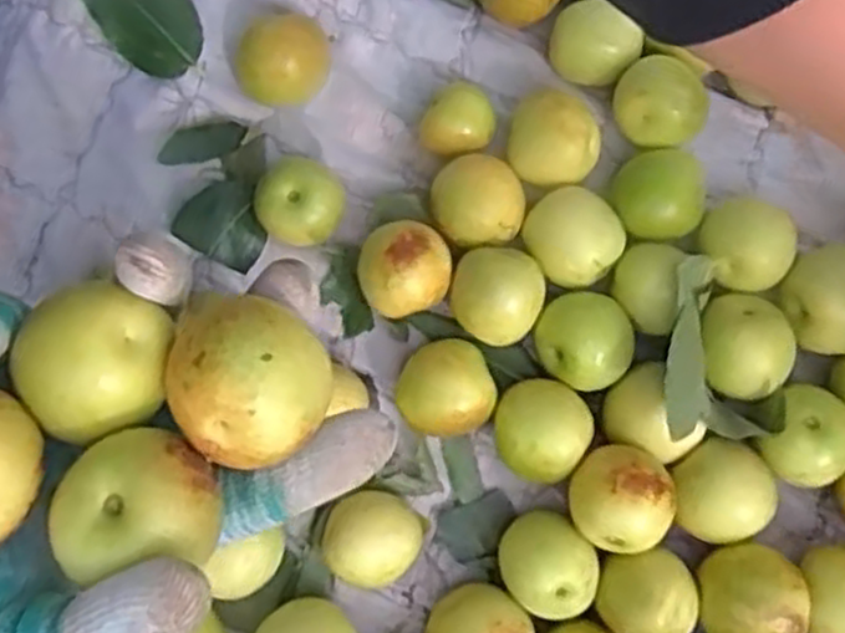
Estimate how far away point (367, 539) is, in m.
0.33
